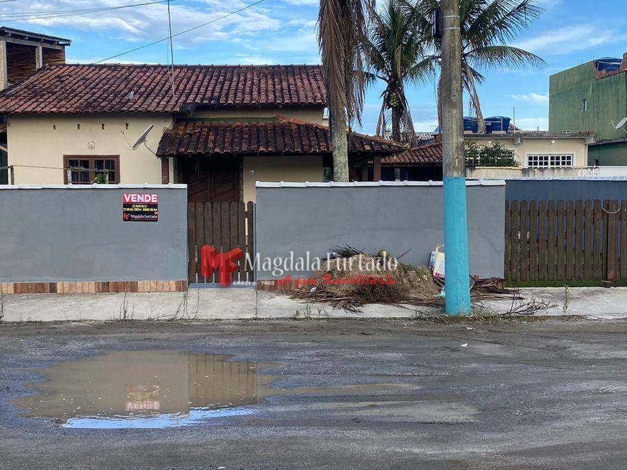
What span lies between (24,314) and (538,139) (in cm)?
2432

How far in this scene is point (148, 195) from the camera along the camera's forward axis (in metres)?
13.5

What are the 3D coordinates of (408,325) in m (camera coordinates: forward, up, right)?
(11.35, -1.35, 1.42)

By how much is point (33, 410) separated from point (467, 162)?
22.8m

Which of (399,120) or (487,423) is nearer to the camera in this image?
(487,423)

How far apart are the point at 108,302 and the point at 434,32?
23.3 feet

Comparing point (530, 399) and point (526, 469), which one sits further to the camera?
point (530, 399)

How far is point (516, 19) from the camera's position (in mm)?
29513

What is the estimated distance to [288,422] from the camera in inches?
254

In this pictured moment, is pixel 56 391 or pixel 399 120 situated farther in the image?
pixel 399 120

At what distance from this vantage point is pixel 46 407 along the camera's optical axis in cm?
686

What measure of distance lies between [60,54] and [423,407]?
2593cm

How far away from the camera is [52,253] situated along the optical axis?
13.5 m

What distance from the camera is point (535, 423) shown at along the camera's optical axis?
6453mm

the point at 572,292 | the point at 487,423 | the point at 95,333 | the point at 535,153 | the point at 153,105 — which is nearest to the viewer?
the point at 487,423

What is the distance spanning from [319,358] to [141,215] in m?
5.88

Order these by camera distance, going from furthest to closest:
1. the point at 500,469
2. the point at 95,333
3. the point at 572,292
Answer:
1. the point at 572,292
2. the point at 95,333
3. the point at 500,469

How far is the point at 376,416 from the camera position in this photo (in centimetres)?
661

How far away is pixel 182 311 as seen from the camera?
477 inches

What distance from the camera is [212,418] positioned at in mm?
6588

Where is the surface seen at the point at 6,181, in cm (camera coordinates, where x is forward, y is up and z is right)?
(2426, 178, -1017)

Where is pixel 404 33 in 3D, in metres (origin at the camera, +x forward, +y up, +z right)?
(30.63, 8.17, 3.69)

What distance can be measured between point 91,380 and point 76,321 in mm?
3948
